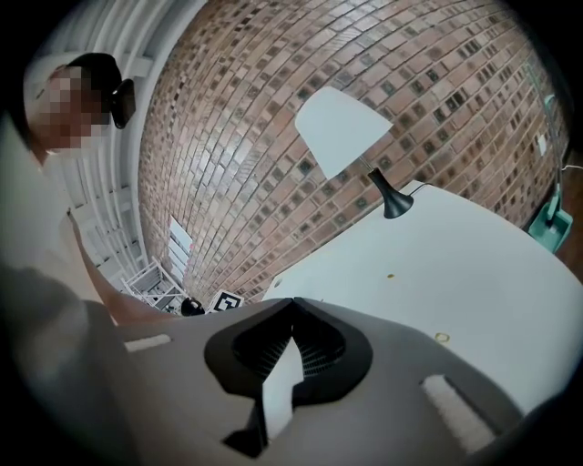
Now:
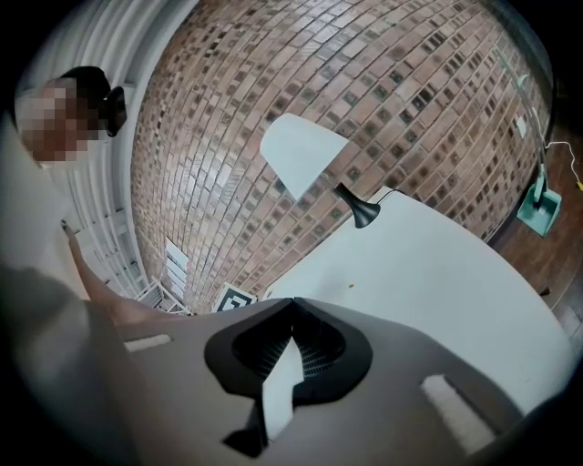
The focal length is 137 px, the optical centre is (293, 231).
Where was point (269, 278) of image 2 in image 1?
[277, 266]
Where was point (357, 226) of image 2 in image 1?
[387, 216]
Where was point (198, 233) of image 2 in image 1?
[206, 213]
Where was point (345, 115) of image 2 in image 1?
[382, 103]
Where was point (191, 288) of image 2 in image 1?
[192, 271]
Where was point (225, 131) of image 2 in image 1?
[250, 104]
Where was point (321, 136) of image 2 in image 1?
[367, 114]
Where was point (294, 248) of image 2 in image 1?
[310, 237]
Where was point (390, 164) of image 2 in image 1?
[421, 159]
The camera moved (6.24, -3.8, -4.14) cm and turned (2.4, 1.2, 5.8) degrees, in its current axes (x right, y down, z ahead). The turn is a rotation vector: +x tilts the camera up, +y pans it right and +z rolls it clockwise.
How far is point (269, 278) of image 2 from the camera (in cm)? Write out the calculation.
Match in image 1: (277, 266)
Lens distortion: small
Without the rotation = (277, 266) rotated by (-2.4, -1.2, -5.8) degrees = (278, 274)
Disparity in x = 278 − 269 = 9 px, too small to triangulate
Depth ≈ 79.2 cm
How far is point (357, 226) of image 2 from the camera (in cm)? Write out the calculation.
Match in image 1: (387, 216)
Lens distortion: too large to triangulate
Depth ≈ 40.1 cm
